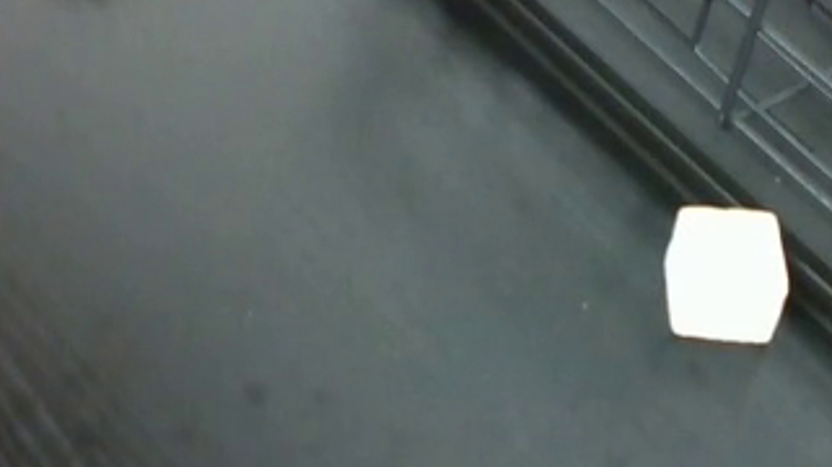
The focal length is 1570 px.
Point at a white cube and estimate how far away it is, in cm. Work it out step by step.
Location: (724, 260)
Endpoints: (727, 208), (727, 341)
Span in pixels = 341 - 208 = 133 px
Real span ≈ 4.5 cm
Depth = focal length * real span / span in pixels = 1570 * 4.5 / 133 = 53.1 cm
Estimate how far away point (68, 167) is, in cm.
51.5
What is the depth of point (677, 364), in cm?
52.4
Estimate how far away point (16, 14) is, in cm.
55.2
